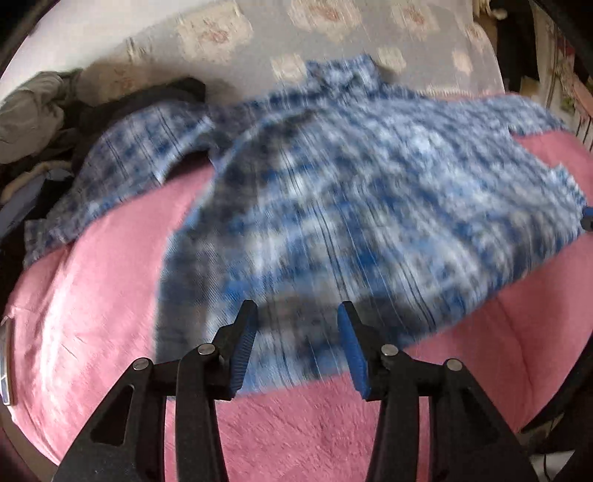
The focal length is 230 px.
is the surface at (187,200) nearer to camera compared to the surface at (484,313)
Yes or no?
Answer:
no
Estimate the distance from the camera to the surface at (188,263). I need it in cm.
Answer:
15.2 cm
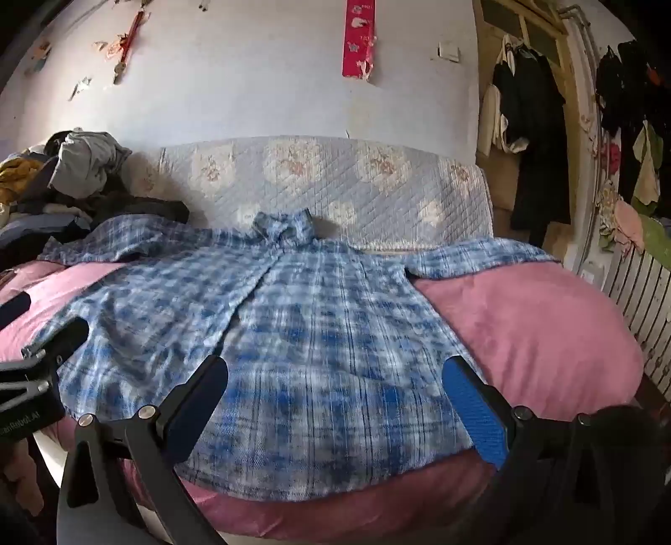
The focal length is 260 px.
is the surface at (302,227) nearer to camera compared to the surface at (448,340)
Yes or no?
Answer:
no
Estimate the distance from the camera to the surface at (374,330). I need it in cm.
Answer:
29.7 cm
